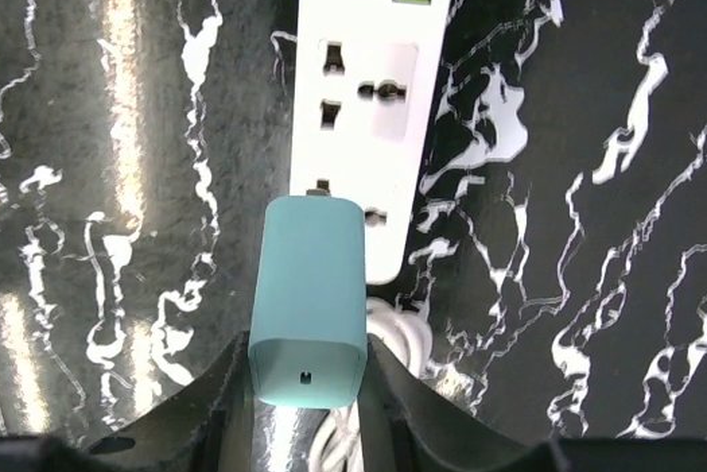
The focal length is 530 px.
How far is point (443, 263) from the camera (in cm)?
25.6
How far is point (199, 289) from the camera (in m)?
0.277
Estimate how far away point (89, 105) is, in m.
0.227
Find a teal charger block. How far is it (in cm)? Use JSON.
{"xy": [310, 333], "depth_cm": 12.1}
